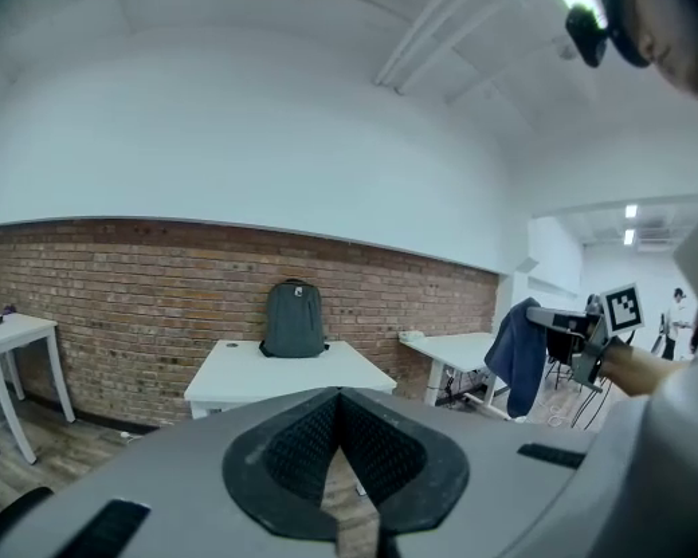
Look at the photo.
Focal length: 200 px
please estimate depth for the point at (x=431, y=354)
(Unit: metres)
1.175m
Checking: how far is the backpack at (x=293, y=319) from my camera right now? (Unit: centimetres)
96.1cm
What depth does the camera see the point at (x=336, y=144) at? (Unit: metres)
1.121m
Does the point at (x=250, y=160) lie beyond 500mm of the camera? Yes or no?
yes
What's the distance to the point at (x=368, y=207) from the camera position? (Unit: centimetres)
122.2cm
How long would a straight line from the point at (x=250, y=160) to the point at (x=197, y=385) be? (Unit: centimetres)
109.9cm
